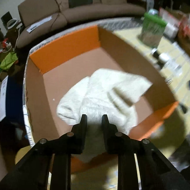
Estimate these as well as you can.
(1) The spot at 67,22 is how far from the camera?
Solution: 67.8 cm
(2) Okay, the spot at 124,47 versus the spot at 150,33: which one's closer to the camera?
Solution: the spot at 124,47
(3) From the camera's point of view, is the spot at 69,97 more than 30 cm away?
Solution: no
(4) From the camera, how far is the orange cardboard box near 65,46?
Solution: 23.6 cm
